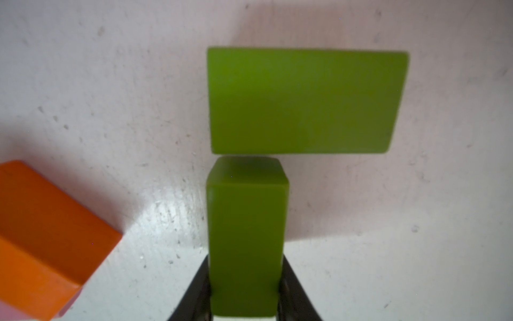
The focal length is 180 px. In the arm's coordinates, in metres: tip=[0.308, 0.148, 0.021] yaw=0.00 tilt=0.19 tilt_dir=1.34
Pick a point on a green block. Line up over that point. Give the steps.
Green block: at (246, 236)
Spot straight below the gripper: (249, 262)
Error right in the image ~ -0.002 m
Error up in the image ~ 0.029 m
Image right, in the arm's axes = (cos(yaw), sin(yaw)) = (cos(0.00), sin(0.00)) = (1.000, 0.000)
Image up, in the arm's axes = (-sin(yaw), cos(yaw)) = (0.000, 1.000)
Move = error right * image right + error up * image up = -0.002 * (1.000, 0.000) + 0.029 * (0.000, 1.000) = (-0.002, 0.029) m
Target = tip + move = (0.308, 0.148) + (-0.002, 0.029) = (0.306, 0.177) m
Distance to move = sqrt((-0.002)**2 + 0.029**2) = 0.029 m
Lined up to begin with (within 0.02 m)? 0.029 >= 0.02, so no
